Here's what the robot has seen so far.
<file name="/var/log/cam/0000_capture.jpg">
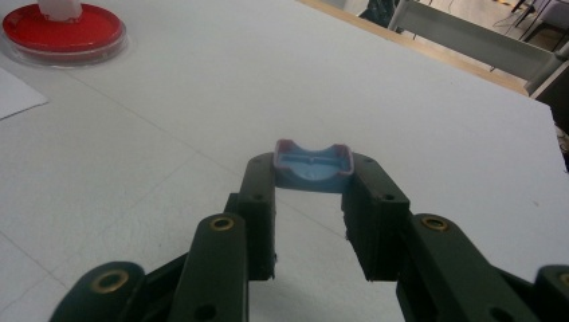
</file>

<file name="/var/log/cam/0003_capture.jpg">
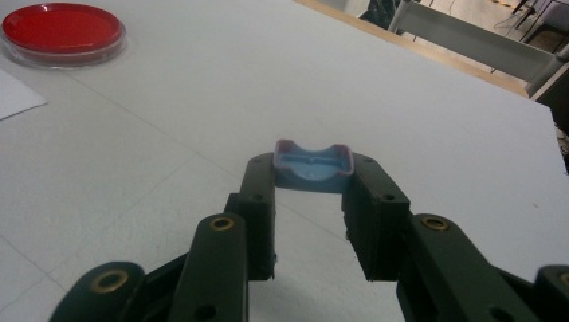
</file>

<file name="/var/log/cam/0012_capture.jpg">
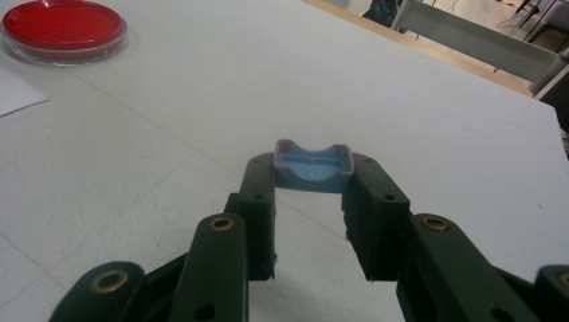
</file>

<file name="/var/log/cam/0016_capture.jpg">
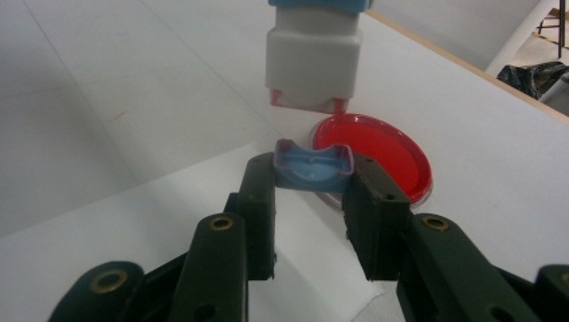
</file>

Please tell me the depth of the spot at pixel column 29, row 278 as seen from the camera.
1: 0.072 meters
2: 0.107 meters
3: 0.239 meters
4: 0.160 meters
2

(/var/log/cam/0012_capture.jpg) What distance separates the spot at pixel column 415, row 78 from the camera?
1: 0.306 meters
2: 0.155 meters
1

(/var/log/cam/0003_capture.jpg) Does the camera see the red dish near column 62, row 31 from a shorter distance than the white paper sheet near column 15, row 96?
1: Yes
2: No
2

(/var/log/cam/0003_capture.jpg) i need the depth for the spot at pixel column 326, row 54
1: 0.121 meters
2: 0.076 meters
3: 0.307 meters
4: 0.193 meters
3

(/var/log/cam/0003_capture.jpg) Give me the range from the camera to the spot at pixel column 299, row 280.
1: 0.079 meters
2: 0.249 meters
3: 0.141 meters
3

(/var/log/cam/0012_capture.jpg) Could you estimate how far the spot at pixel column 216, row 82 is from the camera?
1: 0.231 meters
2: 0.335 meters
1

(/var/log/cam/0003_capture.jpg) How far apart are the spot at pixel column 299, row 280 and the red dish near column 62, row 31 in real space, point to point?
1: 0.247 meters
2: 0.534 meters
1

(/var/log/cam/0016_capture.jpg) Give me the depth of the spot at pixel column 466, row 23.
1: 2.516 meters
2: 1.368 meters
2

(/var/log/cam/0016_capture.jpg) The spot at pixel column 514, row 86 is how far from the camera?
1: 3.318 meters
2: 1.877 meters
2

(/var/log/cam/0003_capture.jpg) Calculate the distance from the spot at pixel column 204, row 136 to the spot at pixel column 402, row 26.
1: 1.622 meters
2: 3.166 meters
1

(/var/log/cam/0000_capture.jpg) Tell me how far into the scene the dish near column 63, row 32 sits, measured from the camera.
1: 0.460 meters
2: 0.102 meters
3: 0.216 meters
3

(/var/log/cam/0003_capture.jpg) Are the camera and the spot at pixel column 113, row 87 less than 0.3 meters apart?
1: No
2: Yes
2

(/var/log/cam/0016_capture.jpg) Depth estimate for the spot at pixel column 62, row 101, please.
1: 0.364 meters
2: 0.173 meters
2

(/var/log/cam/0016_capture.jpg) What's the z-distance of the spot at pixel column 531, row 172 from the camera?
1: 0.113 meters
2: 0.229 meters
2

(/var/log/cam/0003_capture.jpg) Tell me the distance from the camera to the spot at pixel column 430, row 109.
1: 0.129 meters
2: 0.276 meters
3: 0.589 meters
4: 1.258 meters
2

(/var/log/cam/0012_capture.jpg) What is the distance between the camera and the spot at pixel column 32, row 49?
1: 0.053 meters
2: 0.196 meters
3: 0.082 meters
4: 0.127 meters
2

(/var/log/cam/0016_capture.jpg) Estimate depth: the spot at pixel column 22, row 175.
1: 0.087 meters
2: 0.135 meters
2

